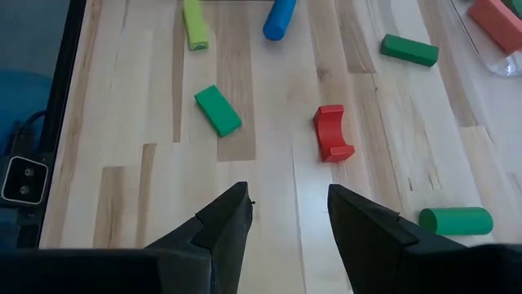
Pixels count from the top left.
1. Width of the green bar at column 401, row 48 please.
27 mm
2. Width of the green cylinder at column 459, row 220 please.
28 mm
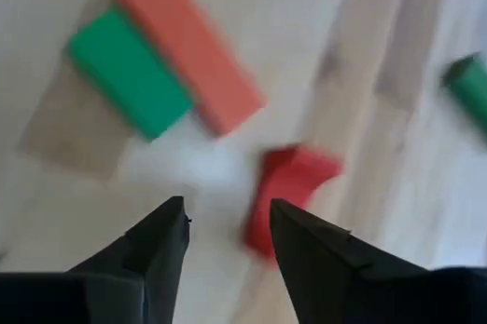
3. Width of the green block at column 117, row 59 please.
32 mm
